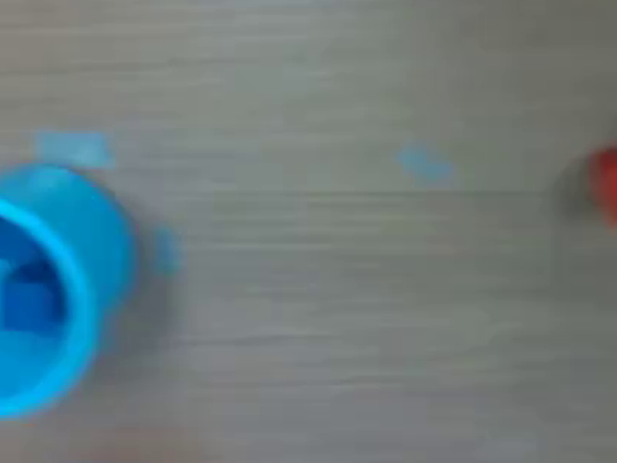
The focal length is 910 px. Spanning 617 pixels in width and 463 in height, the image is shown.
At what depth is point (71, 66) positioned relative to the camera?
0.408m

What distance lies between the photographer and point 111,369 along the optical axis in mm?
462

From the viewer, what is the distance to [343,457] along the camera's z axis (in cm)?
46.1

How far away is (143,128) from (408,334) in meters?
0.155

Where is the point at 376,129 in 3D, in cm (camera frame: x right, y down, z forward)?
(3.0, -4.5, 39.8)

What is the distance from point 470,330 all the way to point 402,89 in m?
0.119

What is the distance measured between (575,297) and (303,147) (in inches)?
5.56

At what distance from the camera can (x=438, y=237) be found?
412 mm

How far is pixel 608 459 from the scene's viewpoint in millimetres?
440

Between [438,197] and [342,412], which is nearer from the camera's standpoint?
[438,197]

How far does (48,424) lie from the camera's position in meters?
0.478

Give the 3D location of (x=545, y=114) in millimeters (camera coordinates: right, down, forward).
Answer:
(101, -50, 385)

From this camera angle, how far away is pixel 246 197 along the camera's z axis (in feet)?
1.373

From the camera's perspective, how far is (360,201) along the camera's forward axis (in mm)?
411

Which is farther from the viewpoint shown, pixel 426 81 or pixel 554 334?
pixel 554 334

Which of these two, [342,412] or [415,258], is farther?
[342,412]

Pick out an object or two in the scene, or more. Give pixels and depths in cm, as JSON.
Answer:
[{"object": "dark blue cube", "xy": [30, 295], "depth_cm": 41.8}]

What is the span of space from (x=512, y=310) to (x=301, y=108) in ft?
0.441
